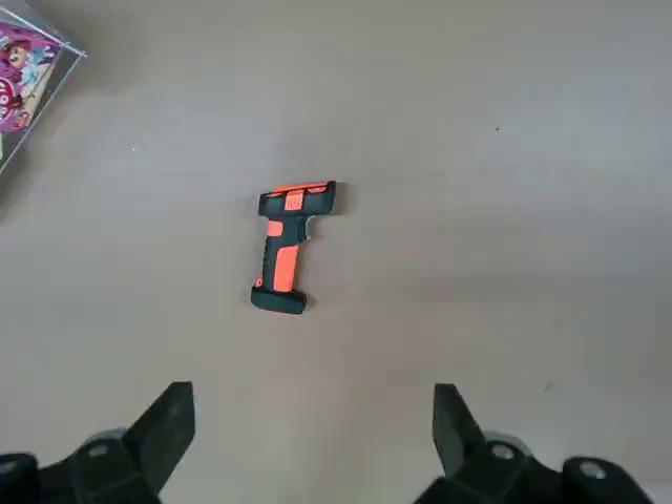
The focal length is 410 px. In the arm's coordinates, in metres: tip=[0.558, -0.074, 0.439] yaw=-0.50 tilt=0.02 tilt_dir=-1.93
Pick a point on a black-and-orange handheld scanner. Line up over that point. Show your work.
Black-and-orange handheld scanner: at (288, 245)
Going straight down, the gripper lands at: (336, 248)
Gap right in the image ≈ -0.065 m
Gap up in the image ≈ 0.009 m
Image right, in the arm's axes = (cos(yaw), sin(yaw)) = (cos(-0.50), sin(-0.50)) = (0.878, -0.479)
Image up, in the arm's axes = (-sin(yaw), cos(yaw)) = (0.479, 0.878)
Move = gap right * image right + gap up * image up = -0.065 * (0.878, -0.479) + 0.009 * (0.479, 0.878) = (-0.053, 0.039) m
Goal = tip + move = (0.558, -0.074) + (-0.053, 0.039) = (0.505, -0.035) m
Length of the move = sqrt((-0.053)^2 + 0.039^2) = 0.066 m
Lined up before moving (within 0.02 m)? 0.066 >= 0.02, so no
